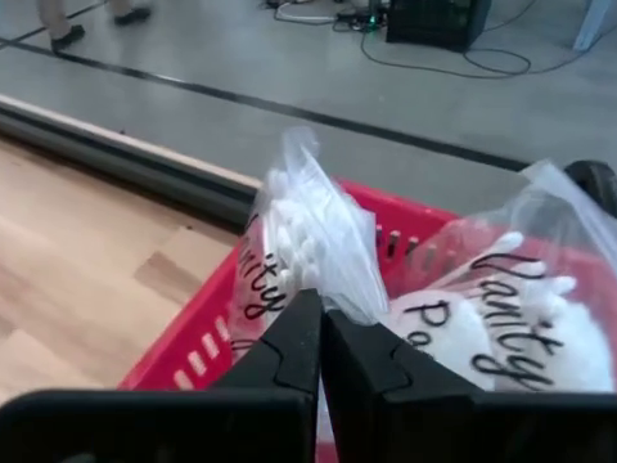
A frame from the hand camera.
**Is the spot at (120, 84) less than 500 centimetres away from where the picture was taken?
A: Yes
B: No**
A

**checking depth order, the red bin @ (189, 347) or the spot at (43, 247) nearer the camera?
A: the red bin @ (189, 347)
B: the spot at (43, 247)**
A

**Is the gap between the camera and the spot at (369, 430) smaller than 4.5 centimetres?
A: No
B: Yes**
A

